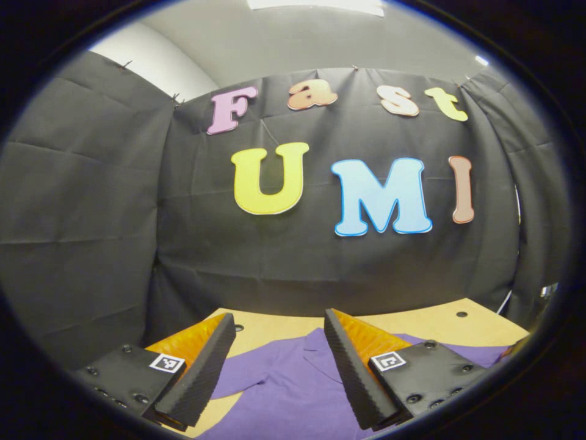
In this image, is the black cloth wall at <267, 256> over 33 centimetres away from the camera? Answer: Yes.
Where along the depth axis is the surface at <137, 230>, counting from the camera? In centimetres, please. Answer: 85 centimetres.
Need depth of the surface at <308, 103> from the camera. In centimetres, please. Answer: 88 centimetres.
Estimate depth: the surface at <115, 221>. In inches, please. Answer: 28 inches.
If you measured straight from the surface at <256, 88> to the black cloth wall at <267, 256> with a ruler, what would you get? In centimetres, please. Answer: 119 centimetres.
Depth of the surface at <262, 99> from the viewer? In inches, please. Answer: 38 inches.
